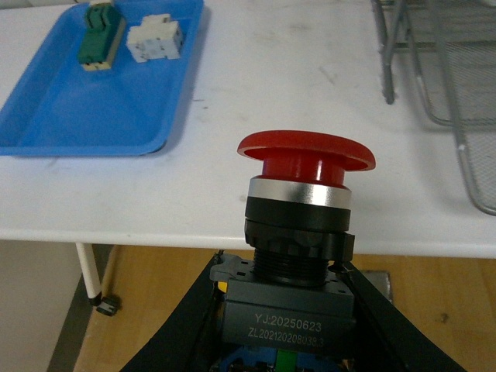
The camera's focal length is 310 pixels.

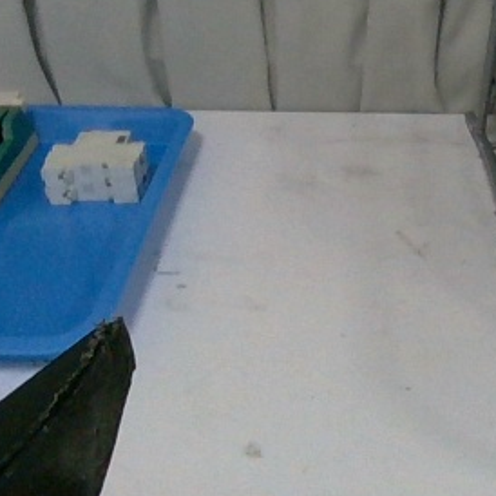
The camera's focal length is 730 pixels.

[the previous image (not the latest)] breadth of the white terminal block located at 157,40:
8.5 cm
